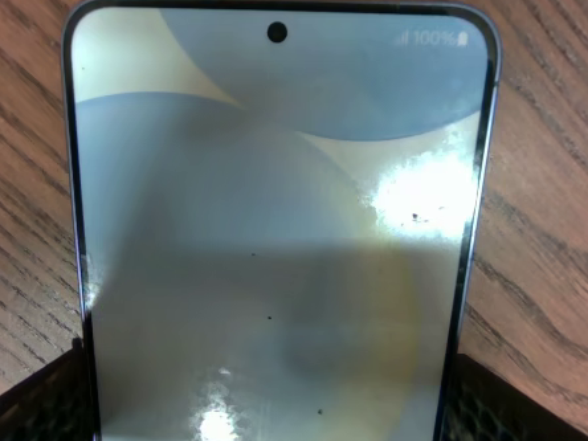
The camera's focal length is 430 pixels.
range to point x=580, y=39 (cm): 8.5
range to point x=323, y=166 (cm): 7.7
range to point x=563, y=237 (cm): 9.4
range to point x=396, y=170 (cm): 7.9
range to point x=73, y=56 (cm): 7.2
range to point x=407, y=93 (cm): 7.5
